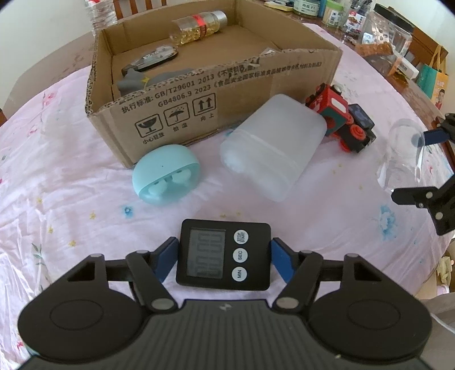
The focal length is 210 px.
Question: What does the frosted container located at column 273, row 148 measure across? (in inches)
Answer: 2.4in

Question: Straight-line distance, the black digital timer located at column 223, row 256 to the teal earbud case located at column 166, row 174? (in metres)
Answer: 0.075m

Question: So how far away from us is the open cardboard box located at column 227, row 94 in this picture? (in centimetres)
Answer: 16.2cm

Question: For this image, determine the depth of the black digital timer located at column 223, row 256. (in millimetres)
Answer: 143mm

